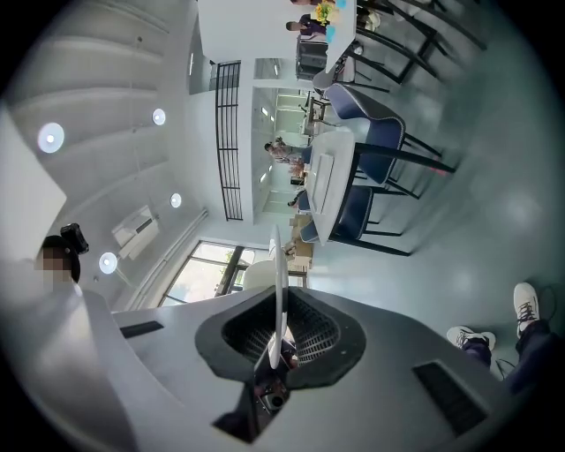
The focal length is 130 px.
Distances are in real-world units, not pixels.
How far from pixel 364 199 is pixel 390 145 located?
1.308 ft

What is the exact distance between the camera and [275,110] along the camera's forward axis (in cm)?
548.9

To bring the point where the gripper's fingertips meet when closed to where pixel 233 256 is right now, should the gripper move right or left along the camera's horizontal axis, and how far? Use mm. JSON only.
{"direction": "left", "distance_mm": 1931}

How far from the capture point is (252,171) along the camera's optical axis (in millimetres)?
4840

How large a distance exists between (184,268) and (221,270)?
146.1 centimetres

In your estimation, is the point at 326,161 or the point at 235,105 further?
the point at 235,105

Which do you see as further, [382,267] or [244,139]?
[244,139]

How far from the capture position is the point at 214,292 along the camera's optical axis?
144.27 inches

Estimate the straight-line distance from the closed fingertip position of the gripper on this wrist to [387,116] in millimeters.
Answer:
796

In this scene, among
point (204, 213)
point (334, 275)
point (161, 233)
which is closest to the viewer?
point (334, 275)

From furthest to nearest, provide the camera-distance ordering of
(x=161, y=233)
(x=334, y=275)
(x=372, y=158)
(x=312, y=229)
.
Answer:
(x=161, y=233) > (x=334, y=275) > (x=312, y=229) > (x=372, y=158)

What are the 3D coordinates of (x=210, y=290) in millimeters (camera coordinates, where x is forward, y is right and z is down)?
(3708, -2399, 2213)

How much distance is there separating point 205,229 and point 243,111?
15.851ft

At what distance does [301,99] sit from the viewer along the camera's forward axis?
5.196 m

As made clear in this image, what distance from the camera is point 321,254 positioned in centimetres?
315.1

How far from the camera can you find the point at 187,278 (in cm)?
383.8

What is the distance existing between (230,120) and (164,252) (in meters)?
5.143

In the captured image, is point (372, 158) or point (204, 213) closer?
point (372, 158)

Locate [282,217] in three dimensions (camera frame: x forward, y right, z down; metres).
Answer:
(6.603, -0.139, -0.198)

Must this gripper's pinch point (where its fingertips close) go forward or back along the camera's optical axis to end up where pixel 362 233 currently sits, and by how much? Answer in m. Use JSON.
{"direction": "forward", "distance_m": 0.757}

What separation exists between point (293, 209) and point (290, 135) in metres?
3.906

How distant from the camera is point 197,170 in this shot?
461.2 centimetres

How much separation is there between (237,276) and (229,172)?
3.819 metres

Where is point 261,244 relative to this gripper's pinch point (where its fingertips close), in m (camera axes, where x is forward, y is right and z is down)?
(5.066, -0.906, 0.872)

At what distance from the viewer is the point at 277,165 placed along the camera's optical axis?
6.918 metres

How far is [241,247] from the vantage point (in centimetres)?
520.7

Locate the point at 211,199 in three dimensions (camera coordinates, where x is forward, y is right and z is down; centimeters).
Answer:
(537.4, -321.6, -98.7)
